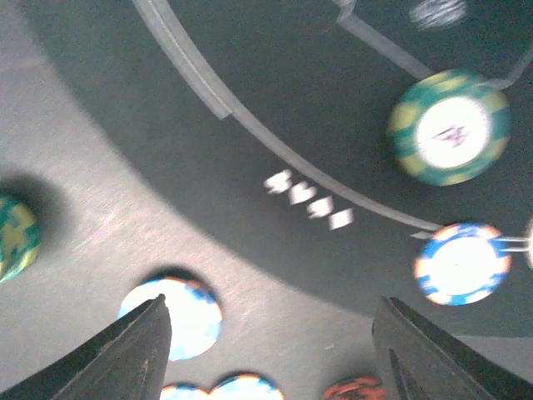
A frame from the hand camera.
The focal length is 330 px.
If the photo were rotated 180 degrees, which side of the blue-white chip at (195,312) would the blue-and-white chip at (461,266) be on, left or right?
left
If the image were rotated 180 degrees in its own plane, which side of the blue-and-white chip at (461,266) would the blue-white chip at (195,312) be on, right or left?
right
